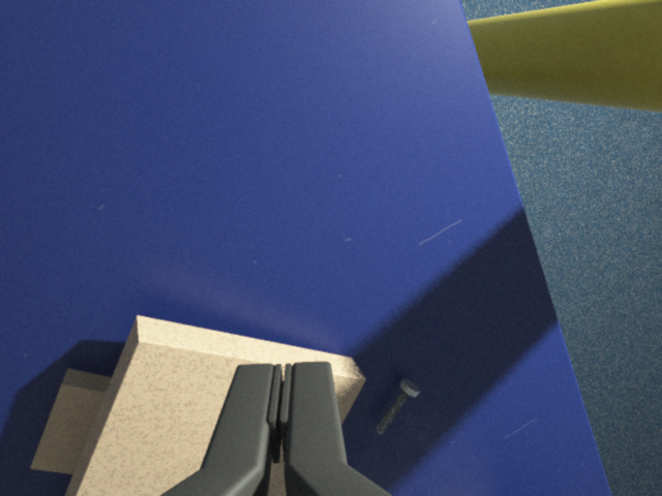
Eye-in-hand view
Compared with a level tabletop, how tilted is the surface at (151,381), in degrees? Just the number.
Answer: 8
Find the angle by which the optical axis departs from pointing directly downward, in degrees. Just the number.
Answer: 26
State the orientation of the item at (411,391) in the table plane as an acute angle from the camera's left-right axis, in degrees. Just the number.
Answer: 57
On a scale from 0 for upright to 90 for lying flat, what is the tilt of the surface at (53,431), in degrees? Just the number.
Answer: 90
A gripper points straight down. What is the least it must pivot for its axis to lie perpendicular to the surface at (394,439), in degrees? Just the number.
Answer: 0
